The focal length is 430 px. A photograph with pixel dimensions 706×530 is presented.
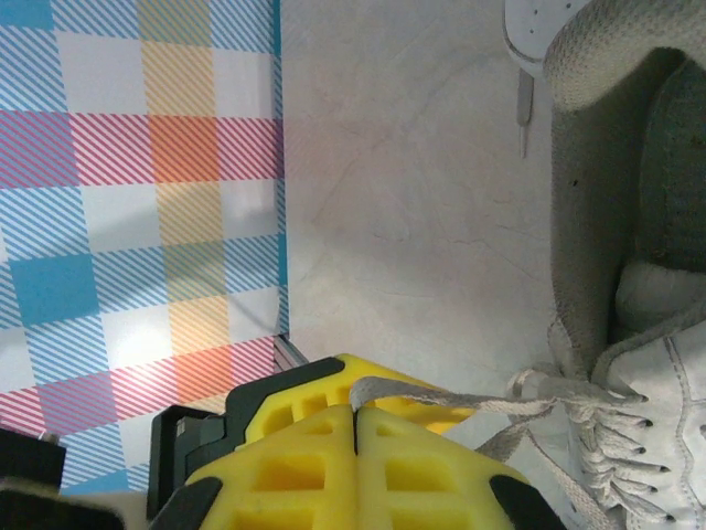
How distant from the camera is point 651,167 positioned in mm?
168

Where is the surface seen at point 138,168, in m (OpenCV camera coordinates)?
(-0.275, -0.129, 0.565)

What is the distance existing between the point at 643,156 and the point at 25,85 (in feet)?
1.97

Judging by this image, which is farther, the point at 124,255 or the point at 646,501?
the point at 124,255

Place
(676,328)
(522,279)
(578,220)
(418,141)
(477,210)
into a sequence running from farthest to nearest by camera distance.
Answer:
1. (418,141)
2. (477,210)
3. (522,279)
4. (578,220)
5. (676,328)

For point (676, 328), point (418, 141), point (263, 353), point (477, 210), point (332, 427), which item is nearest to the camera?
point (332, 427)

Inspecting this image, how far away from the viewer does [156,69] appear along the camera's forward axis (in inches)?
21.50

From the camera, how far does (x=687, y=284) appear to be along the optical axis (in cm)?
13.6

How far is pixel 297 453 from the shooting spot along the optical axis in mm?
71

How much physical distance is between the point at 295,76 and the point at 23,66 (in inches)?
11.91

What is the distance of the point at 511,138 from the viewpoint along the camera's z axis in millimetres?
266

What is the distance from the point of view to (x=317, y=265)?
0.54 meters

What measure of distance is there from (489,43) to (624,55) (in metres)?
0.18

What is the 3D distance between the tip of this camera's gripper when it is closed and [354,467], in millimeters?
27

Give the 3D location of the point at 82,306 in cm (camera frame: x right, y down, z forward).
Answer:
(-35.5, 5.3, 57.4)

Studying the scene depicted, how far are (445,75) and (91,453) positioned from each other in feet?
2.25

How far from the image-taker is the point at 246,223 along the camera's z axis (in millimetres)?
659

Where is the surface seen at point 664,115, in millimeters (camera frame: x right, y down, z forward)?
(118, -56, 160)

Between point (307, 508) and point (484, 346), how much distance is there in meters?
0.27

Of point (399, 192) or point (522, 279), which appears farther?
point (399, 192)

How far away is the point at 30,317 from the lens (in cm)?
54.7

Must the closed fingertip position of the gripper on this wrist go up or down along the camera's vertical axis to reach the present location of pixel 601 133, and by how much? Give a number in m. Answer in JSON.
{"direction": "up", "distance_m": 0.078}

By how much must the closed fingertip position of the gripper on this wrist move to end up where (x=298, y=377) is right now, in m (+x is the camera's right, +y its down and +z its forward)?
(-0.017, 0.000, 0.043)

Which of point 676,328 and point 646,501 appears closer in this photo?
point 676,328

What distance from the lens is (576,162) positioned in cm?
14.3

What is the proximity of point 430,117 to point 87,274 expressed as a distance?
487 mm

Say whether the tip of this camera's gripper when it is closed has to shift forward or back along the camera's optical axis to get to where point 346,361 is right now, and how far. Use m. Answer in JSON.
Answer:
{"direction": "forward", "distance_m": 0.042}
